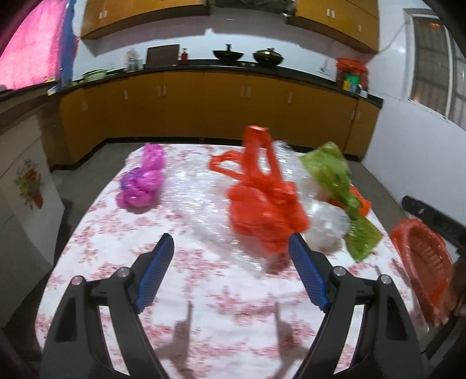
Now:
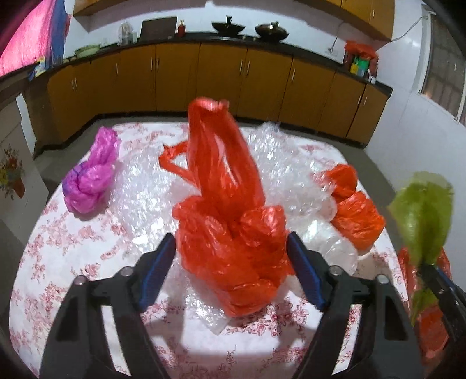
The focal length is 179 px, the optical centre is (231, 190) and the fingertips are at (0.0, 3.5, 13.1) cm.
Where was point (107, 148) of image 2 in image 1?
[159, 158]
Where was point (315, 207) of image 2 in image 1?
[314, 193]
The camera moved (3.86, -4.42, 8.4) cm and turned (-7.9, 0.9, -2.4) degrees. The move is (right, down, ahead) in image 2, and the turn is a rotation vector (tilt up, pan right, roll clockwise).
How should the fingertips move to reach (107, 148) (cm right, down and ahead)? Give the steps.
Same point in image 1: (159, 158)
Lens distortion: too large to triangulate
Estimated depth ≈ 19.3 cm
Right of the camera ≈ -16.7 cm
Down from the camera ≈ -5.7 cm
From the fingertips = (right, down, depth) - fingertips = (-16.7, -5.7, 19.3) - (0.0, 3.5, 13.1) = (-16.7, -9.2, 6.2) cm
Would the fingertips close on that exact spot? no
